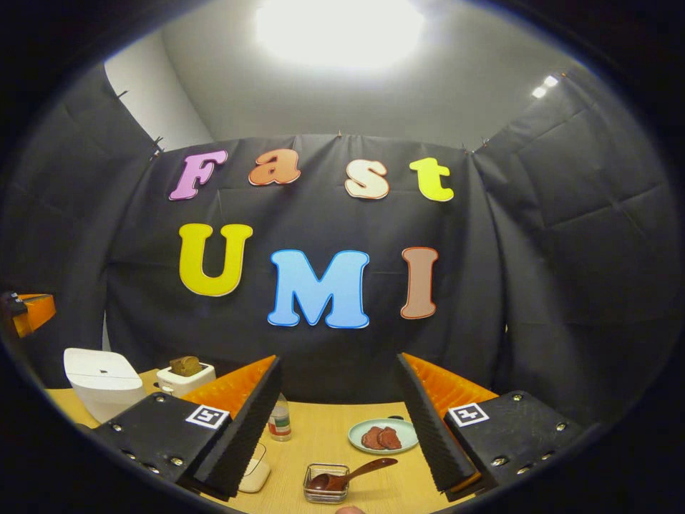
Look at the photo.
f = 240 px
How far is the spot at [182, 377] from where the picture was taken? -> ~0.448 meters.
How far apart are the spot at [509, 235] and the spot at [182, 377] in real space, point to point? -> ~1.257 meters.
Please report the distance between the lens and the spot at [386, 396]. -> ~0.718 meters.
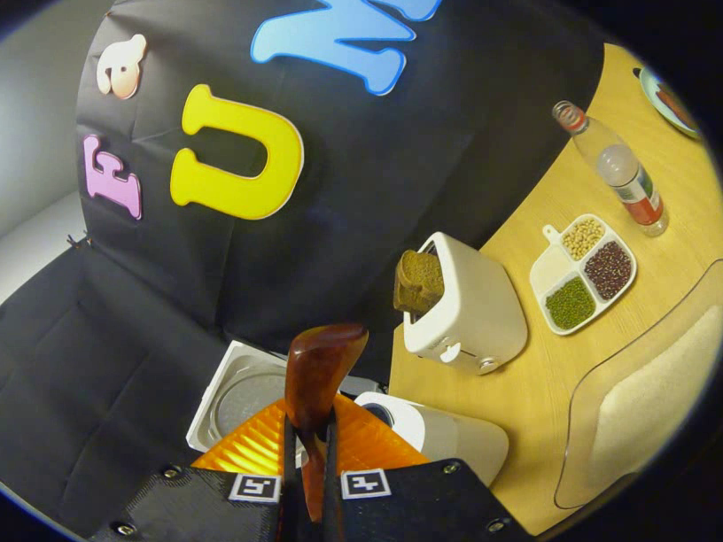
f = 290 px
How far is the spot at [87, 321] from where the picture was taken? -> ~0.680 meters.
How far apart are the spot at [429, 431] and the spot at [285, 118] in real space, point to point? -> ~0.592 meters.
Please report the distance between the lens and the spot at [186, 395]. -> ~0.772 meters.
